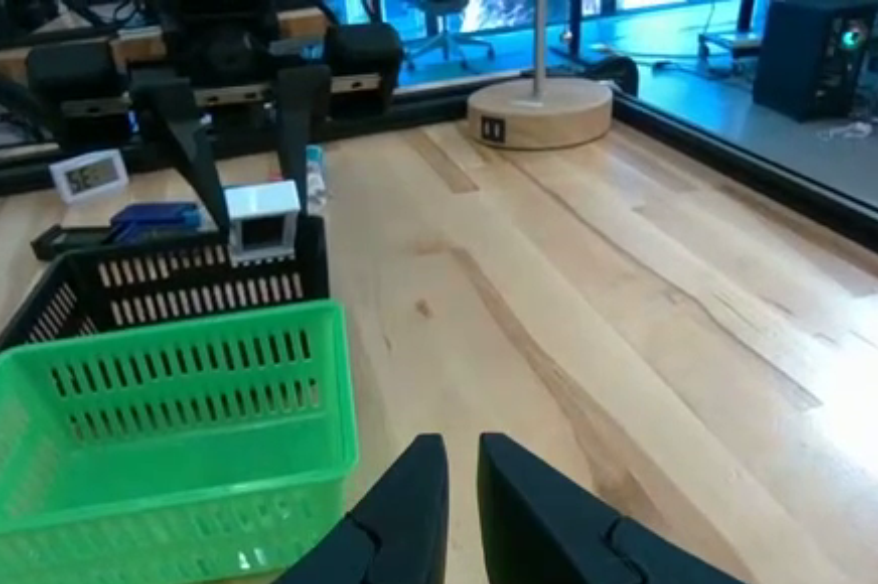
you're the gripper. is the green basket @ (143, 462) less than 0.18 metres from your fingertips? no
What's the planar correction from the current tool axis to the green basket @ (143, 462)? left by 0.134 metres, down by 0.095 metres
